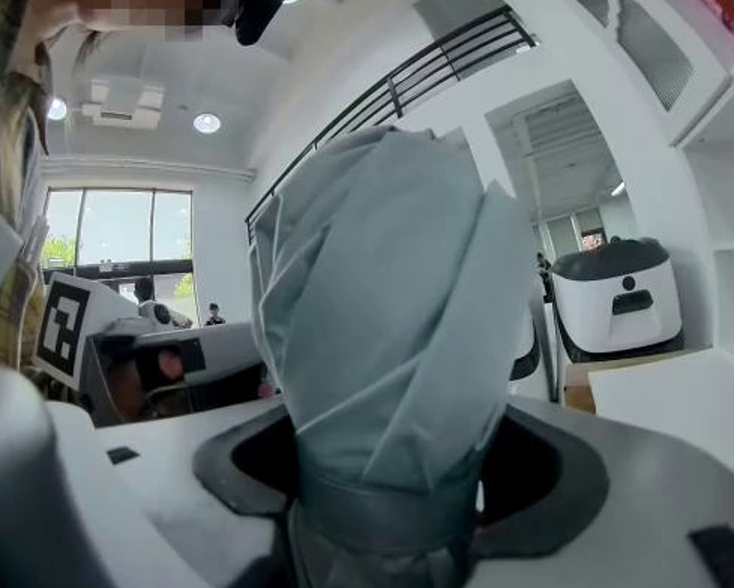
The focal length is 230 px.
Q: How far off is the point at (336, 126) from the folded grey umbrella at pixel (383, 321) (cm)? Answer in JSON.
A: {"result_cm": 347.7}
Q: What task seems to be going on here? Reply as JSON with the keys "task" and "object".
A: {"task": "handling a bundled item with the gripper", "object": "grey folded fabric item that looks like a closed umbrella"}
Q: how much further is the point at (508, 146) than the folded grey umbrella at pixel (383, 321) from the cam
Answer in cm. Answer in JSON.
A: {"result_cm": 195.0}
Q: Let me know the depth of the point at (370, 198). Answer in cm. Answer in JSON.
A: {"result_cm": 6.6}
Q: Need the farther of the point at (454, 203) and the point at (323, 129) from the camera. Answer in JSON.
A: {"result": "point at (323, 129)"}
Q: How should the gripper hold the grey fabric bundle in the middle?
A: Gently but firmly, around its narrow gathered part.
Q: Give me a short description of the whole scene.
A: A bundle of grey folded fabric stands upright in front of the camera, between the dark parts of a gripper. Behind it is a bright white room with a large window, ceiling lights and a black railing running up one wall. A black-and-white marker panel is on the left, and a white machine with a dark top is on the right.
